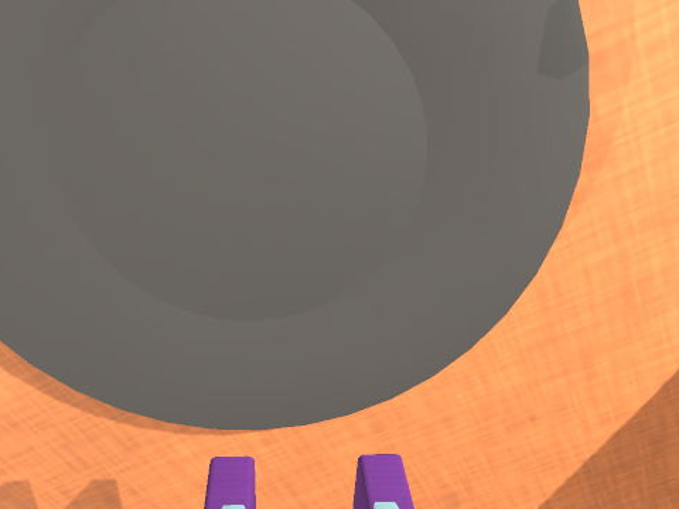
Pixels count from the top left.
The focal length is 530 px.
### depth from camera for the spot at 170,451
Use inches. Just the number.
9

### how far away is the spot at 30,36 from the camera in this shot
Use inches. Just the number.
5

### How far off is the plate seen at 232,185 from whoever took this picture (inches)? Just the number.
7

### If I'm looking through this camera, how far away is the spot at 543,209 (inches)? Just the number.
7

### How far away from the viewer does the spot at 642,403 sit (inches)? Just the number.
9

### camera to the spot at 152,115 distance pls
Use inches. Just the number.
6

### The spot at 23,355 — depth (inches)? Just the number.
7

